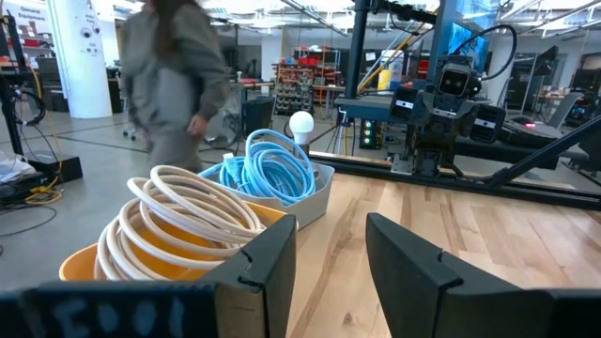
Measured from the camera, is pixel (503, 255) farther than pixel (288, 92)? True or false? False
Pixel (337, 24) from pixel (20, 222), distance? Roughly is fine. 3561 mm
Estimate how far from the lens pixel (20, 222) is. Roughly is fine. 1840 mm
What is the depth value of pixel (366, 182)? Roughly is fine. 513 mm
Nearer to camera: pixel (379, 222), or pixel (337, 24)? Pixel (379, 222)
Tell me the distance from the viewpoint to pixel (548, 235). Roughly is fine. 391 mm
